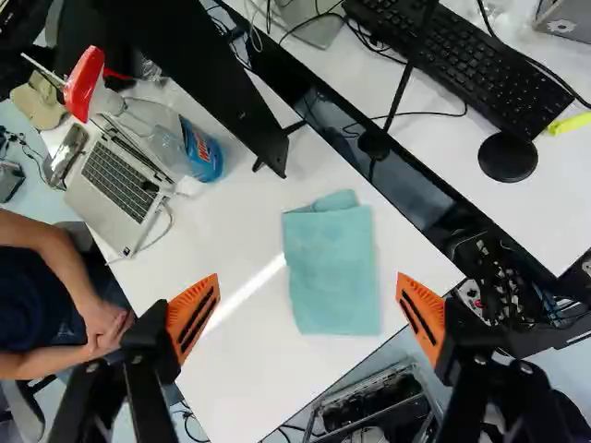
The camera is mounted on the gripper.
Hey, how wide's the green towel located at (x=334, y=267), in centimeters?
16.4 centimeters

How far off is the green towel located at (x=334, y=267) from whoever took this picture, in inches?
16.2 inches

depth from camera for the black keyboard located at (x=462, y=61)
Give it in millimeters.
383 millimeters

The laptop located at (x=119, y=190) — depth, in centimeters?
56.9 centimeters

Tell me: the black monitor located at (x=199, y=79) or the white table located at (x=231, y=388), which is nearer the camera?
the black monitor

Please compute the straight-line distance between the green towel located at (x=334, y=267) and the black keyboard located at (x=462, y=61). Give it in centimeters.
43.2 centimeters

